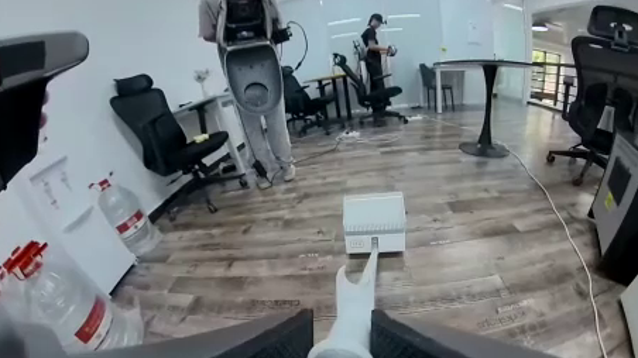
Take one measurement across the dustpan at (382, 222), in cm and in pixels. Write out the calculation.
Actual span ≈ 21.6 cm
Edges: (343, 224), (405, 222)
Span in pixels = sqrt((405 - 343)^2 + (224 - 222)^2) = 62 px
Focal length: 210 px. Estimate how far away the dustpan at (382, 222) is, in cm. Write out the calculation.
Depth = focal length * actual span / span in pixels = 210 * 21.6 / 62 = 73.2 cm
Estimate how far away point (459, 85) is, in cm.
355.1
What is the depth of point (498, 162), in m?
1.35
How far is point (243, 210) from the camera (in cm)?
126.7
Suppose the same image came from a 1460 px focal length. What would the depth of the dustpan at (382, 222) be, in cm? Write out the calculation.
Depth = focal length * actual span / span in pixels = 1460 * 21.6 / 62 = 508.6 cm
